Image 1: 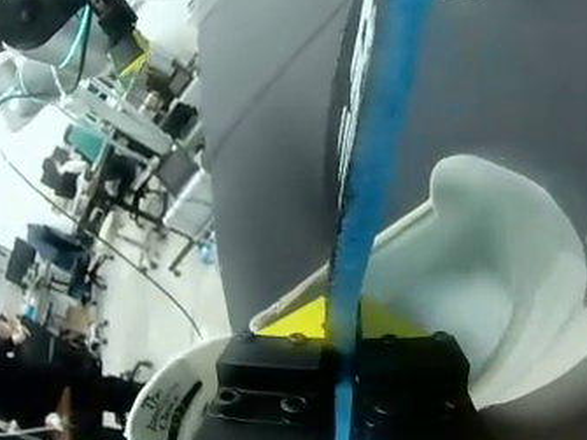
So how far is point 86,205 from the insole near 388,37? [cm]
About 215.3 centimetres apart.
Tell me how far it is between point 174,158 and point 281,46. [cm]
The distance is about 152.3 centimetres.
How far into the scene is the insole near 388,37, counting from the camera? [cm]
I'd say 4.9 centimetres.
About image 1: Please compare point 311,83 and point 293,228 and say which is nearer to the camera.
Closer: point 293,228
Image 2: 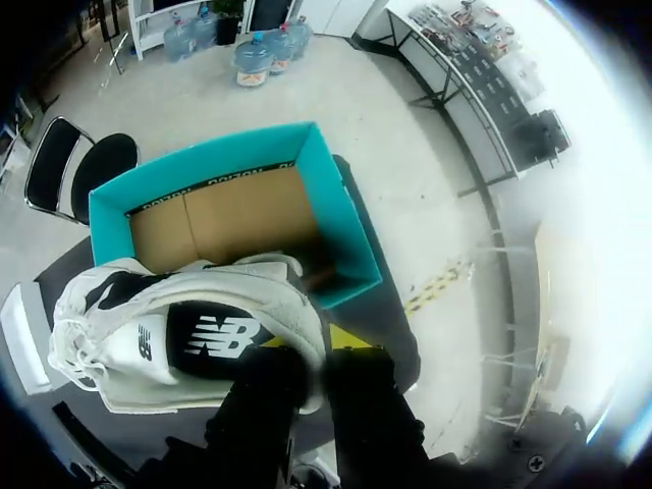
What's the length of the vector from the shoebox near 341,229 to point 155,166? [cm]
I get 32.7 centimetres.
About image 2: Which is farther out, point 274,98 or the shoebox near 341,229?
It's point 274,98.
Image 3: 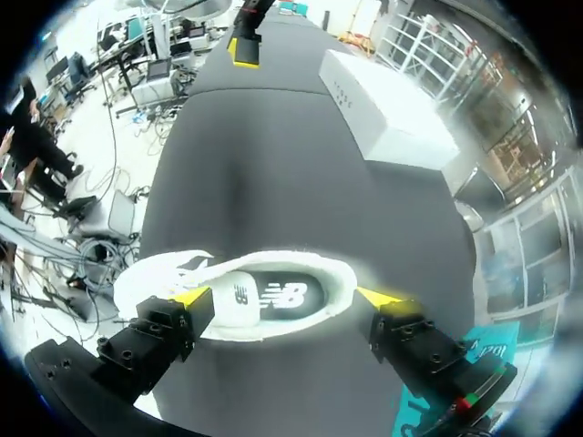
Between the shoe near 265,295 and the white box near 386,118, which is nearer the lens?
Closer: the shoe
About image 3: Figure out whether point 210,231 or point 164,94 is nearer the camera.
Point 210,231 is in front.
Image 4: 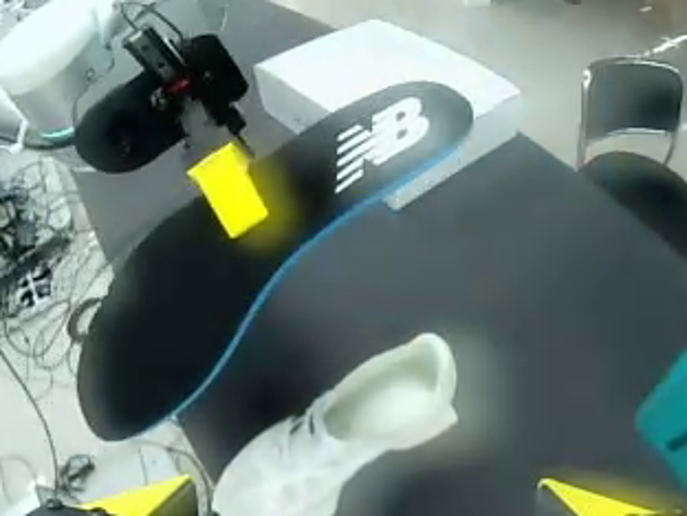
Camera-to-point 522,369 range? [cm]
Estimated at 51.5 centimetres.
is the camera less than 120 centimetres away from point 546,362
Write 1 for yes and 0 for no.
1
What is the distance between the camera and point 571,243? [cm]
Point 571,243 sits about 61.8 centimetres away.
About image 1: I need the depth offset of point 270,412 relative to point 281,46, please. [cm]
Something like -51.2 centimetres.
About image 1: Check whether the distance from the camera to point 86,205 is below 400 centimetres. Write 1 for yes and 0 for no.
1
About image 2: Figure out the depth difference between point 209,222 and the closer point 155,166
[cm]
Something like 14.5 centimetres.
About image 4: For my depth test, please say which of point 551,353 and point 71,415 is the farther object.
That's point 71,415.
